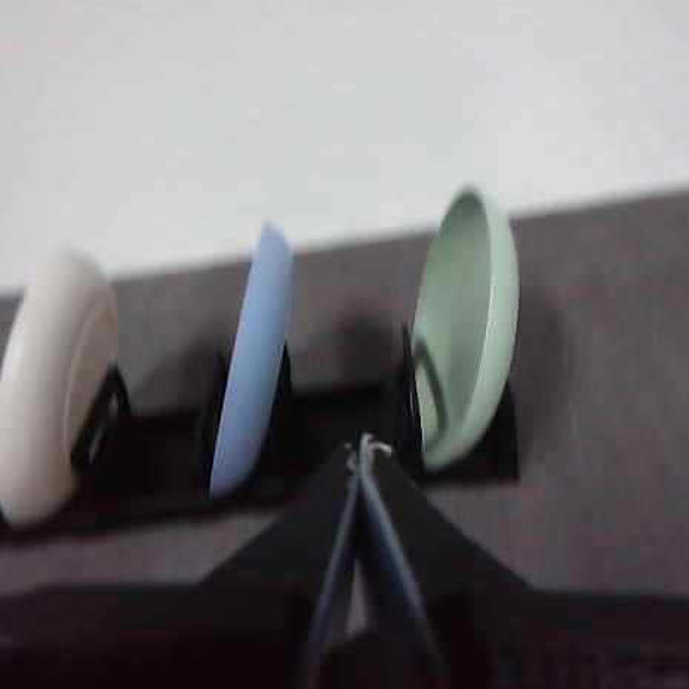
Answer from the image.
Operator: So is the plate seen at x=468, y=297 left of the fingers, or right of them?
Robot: right
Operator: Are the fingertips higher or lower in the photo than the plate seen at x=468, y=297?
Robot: lower
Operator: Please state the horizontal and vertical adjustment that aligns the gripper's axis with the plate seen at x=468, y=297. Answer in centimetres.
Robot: 7.5 cm right / 8.1 cm down
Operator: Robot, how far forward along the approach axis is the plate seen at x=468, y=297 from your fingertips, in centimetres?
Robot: 34.8 cm
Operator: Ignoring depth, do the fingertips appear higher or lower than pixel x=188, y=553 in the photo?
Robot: higher
